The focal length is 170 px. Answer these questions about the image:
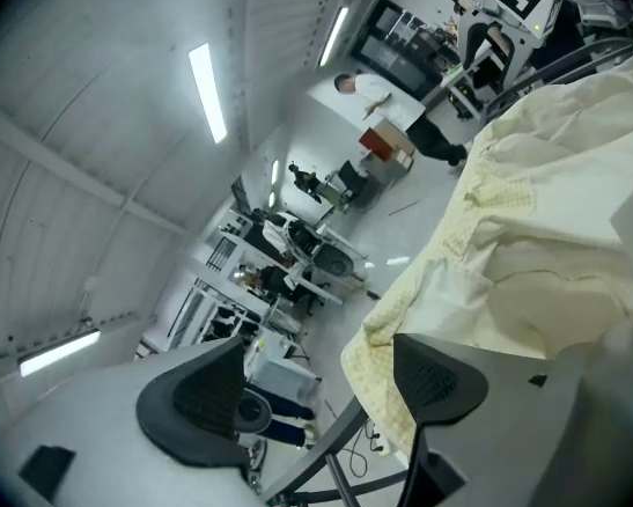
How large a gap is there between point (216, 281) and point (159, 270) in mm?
1143

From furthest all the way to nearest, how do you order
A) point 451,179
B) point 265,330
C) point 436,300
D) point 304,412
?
point 265,330, point 451,179, point 304,412, point 436,300

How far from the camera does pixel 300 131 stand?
3435 millimetres

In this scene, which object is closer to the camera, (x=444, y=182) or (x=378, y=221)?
(x=444, y=182)

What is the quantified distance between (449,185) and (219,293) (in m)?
3.742

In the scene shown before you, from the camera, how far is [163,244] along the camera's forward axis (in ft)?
8.112

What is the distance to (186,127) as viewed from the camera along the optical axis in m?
1.550

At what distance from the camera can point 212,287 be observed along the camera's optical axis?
282.5 cm

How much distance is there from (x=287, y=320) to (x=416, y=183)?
314.2cm

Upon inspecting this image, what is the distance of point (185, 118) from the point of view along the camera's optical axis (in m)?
1.438

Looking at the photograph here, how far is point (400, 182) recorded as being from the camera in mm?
2816

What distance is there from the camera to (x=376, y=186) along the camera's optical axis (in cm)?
368.0

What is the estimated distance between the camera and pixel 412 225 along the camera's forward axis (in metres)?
1.829

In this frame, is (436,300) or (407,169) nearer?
(436,300)

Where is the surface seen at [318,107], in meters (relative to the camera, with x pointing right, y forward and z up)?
(0.030, 2.747, 2.769)

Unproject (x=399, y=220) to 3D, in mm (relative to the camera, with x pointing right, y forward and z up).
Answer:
(1092, 2151, 434)

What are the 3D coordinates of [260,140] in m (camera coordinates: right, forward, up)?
(-1.157, 3.184, 2.332)

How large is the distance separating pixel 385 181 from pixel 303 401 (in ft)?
12.545

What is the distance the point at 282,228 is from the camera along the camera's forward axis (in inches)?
70.59

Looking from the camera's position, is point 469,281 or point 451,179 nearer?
point 469,281

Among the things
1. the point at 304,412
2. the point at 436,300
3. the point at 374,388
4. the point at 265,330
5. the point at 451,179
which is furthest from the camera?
the point at 265,330

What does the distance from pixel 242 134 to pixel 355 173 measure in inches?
88.01

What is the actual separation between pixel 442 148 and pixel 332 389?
96.20 inches
